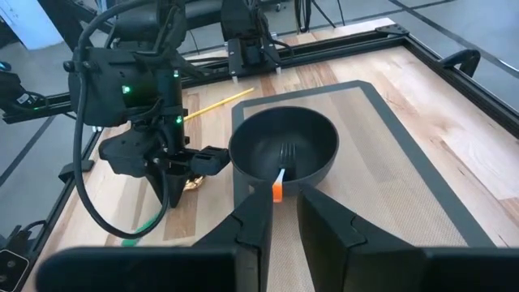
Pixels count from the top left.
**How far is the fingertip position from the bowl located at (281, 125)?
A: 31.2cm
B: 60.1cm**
A

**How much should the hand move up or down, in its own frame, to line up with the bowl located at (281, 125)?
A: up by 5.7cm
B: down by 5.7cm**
B

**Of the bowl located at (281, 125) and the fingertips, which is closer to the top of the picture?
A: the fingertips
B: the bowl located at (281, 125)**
B

